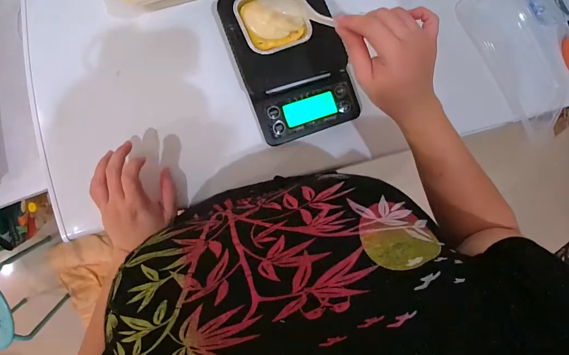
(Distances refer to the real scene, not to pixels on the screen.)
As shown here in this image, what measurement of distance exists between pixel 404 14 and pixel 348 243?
21.0 cm

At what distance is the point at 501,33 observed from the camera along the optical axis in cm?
48.0

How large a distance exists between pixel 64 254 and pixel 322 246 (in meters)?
1.213

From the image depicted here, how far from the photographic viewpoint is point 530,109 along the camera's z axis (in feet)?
1.630

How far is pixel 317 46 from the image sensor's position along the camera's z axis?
1.325 ft

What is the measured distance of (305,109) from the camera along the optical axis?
40.3 centimetres

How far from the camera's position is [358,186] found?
270 mm

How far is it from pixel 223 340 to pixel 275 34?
0.304 meters

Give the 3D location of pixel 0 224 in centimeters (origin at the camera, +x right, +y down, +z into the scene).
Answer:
(-87.5, 14.1, 76.9)

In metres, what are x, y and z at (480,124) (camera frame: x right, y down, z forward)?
(0.340, -0.093, 0.509)

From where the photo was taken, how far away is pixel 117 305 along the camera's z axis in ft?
0.738

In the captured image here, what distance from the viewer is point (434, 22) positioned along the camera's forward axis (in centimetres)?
28.2

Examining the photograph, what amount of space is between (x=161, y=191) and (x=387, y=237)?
0.255 m

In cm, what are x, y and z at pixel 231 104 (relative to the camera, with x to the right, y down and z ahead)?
(-6.4, -9.0, 40.2)

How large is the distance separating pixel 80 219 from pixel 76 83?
17.6cm

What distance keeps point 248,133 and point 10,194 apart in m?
0.425

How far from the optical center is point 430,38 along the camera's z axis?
0.916ft

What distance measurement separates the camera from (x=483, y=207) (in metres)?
0.315
